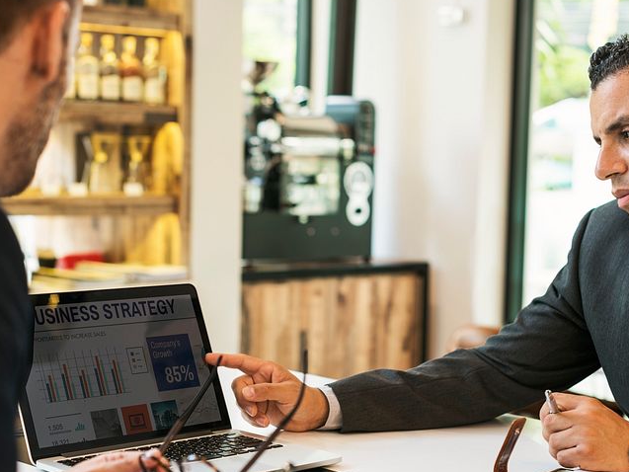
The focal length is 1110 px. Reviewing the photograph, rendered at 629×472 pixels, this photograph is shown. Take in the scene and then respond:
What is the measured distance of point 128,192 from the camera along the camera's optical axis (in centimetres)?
432

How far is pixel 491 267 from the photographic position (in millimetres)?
5384

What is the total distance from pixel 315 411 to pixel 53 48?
3.39 feet

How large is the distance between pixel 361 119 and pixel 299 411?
3.34 meters

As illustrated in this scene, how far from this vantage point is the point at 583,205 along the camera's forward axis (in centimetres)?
525

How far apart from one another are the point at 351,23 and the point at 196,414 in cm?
405

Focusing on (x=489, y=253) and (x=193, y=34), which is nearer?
(x=193, y=34)

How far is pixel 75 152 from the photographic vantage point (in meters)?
4.30

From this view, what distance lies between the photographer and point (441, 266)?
5378mm

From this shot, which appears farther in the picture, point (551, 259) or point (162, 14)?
point (551, 259)

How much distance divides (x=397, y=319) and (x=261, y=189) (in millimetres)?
964

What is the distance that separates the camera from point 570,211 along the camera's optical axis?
17.3ft

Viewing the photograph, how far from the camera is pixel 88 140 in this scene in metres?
4.30

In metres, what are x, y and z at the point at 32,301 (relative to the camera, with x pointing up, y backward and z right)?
(-0.10, -1.61, -0.41)

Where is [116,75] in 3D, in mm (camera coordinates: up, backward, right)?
(617, -4260, -763)

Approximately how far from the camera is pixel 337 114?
5.16 meters

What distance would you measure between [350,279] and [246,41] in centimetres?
136

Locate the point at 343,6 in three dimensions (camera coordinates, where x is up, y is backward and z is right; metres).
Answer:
(1.14, -5.51, 0.14)

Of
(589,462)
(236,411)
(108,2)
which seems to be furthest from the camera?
(108,2)

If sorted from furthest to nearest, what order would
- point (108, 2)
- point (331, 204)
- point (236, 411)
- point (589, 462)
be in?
point (331, 204)
point (108, 2)
point (236, 411)
point (589, 462)

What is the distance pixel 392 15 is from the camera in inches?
219

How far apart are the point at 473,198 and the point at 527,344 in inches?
123

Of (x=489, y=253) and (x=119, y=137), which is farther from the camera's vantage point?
(x=489, y=253)
